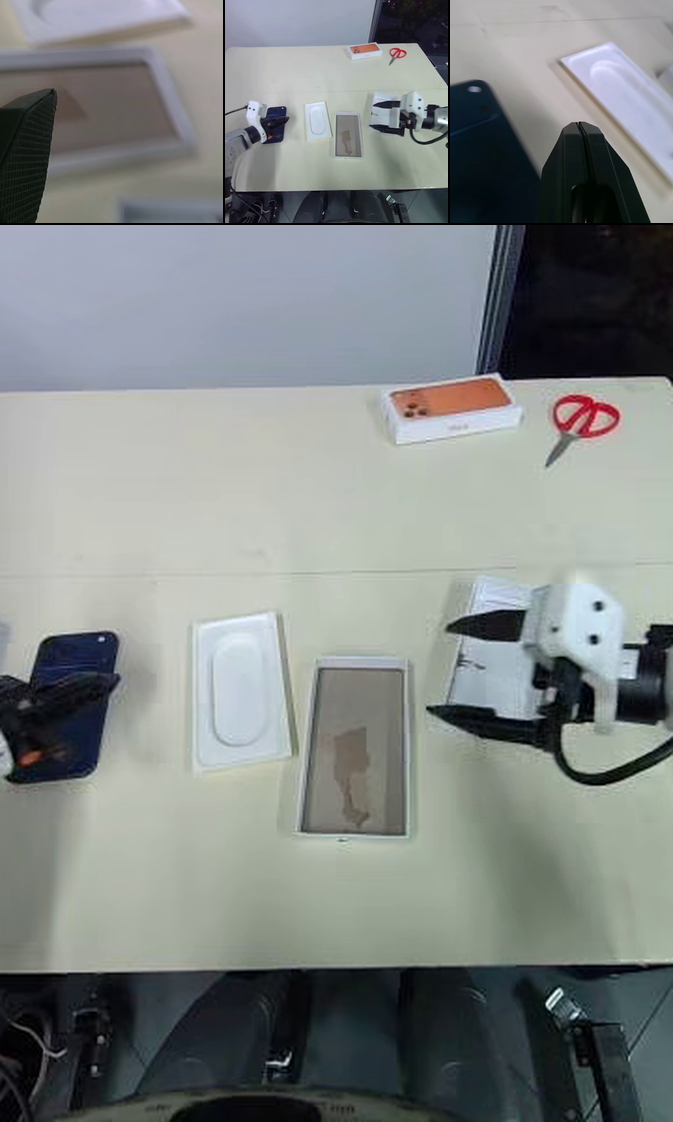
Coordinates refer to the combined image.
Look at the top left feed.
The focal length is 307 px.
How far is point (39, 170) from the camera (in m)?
0.081
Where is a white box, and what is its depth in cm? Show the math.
Pixel: (97, 5)
Endpoints: (15, 12), (178, 0)
Size in the image = √((178 − 15)² + (12 − 0)²) = 163 px
Real size ≈ 17.1 cm
Distance = focal length × real size / size in the image = 307 × 17.1 / 163 = 32.2 cm
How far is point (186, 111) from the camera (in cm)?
24.9
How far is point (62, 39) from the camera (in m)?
0.272
